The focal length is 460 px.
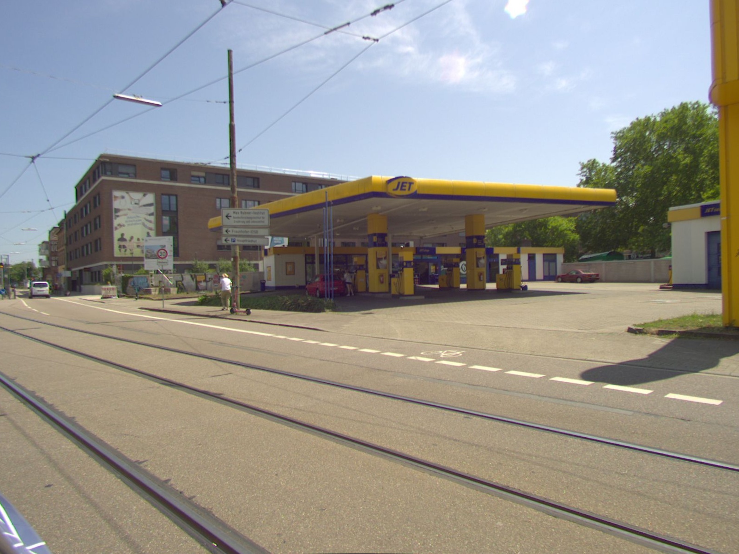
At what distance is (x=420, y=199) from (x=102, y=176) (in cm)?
5193

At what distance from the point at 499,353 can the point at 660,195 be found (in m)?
48.1

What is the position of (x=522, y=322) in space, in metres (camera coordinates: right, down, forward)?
(4.37, 1.26, 13.27)

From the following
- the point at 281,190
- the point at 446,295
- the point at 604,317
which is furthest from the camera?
the point at 281,190

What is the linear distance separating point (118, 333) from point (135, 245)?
52.6 metres

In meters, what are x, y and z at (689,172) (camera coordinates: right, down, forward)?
(30.27, -9.57, 43.97)

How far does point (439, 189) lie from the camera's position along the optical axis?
68.9ft

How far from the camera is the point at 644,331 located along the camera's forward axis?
10115mm

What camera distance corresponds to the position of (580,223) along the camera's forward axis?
54.1 meters

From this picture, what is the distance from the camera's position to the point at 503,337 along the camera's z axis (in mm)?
10504

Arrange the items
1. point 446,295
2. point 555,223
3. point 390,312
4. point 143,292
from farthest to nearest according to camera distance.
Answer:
point 555,223
point 143,292
point 446,295
point 390,312

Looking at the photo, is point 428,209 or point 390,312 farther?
point 428,209

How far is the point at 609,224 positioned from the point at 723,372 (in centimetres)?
5507

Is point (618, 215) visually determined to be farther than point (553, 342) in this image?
Yes

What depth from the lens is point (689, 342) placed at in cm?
884

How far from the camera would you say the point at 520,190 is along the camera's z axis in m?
22.7

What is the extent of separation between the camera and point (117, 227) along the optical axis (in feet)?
193

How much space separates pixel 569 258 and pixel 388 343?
47.1 metres

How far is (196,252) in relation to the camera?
6436cm

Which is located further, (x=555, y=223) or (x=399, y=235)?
(x=555, y=223)

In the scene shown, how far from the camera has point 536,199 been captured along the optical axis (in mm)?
23296

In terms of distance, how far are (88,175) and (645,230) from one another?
237 feet

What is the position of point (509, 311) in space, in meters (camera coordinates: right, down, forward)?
(4.85, 1.17, 16.02)
